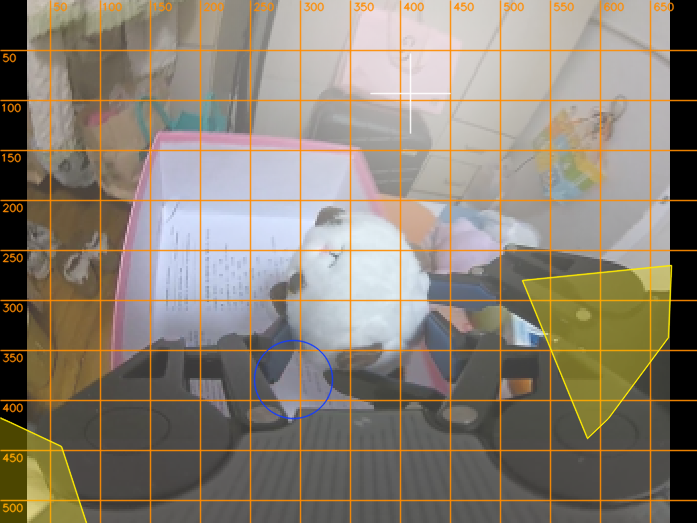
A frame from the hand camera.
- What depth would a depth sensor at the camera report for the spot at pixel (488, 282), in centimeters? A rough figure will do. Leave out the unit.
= 16
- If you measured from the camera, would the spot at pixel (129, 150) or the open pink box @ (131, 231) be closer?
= open pink box @ (131, 231)
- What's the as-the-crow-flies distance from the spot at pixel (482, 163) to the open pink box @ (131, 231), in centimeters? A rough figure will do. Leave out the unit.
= 136
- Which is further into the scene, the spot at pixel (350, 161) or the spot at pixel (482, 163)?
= spot at pixel (482, 163)
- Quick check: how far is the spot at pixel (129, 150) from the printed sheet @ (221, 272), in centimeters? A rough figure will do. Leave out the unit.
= 75
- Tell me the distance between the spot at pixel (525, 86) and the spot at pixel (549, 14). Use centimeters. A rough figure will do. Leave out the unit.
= 31
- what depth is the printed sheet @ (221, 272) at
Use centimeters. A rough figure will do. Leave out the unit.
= 32
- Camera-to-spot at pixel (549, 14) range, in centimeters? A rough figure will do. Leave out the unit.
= 73
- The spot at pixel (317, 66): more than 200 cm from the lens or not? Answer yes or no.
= no
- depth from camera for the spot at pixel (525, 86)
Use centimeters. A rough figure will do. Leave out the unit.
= 98
